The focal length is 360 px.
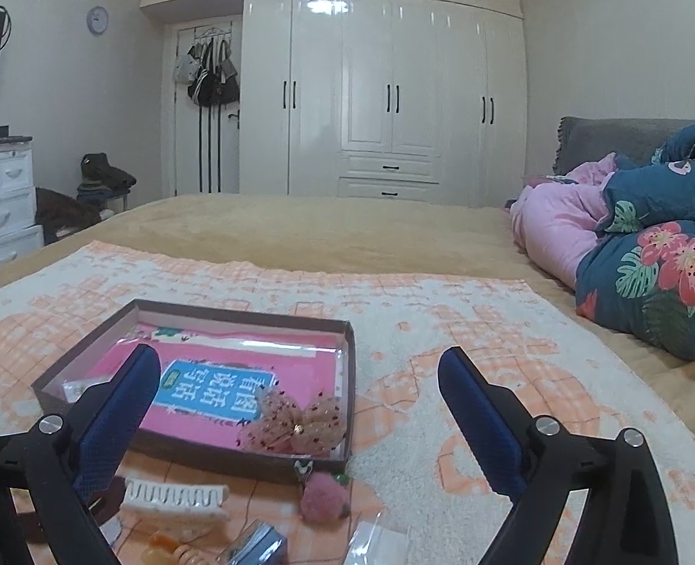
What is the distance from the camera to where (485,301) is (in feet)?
2.022

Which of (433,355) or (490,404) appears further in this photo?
(433,355)

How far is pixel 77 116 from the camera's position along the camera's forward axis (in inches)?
67.09

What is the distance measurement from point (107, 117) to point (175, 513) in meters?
2.902

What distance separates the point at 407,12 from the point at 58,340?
2.993m

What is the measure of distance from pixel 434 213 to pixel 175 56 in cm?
304.6

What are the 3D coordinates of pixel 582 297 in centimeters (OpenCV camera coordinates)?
(46.0, 3.9, 57.9)

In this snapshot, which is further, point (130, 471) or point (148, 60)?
point (148, 60)

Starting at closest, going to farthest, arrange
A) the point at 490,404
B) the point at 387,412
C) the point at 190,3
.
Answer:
1. the point at 490,404
2. the point at 387,412
3. the point at 190,3

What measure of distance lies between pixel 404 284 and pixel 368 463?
0.434 metres

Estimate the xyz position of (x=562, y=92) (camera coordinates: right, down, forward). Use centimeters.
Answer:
(159.5, -128.3, 191.5)

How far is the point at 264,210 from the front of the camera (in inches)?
52.04

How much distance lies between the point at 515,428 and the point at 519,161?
10.099ft

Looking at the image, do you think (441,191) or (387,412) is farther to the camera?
(441,191)

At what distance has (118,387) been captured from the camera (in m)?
0.076

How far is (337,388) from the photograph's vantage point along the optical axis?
37.3 cm

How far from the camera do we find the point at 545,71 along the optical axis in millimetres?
2071

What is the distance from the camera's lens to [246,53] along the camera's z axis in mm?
2275

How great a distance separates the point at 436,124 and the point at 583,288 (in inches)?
90.86

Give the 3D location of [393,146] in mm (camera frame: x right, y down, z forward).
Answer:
(374, -1035, 2578)

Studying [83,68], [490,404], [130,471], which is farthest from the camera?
[83,68]

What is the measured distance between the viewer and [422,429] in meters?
0.313

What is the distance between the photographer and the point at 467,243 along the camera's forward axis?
103.7 cm
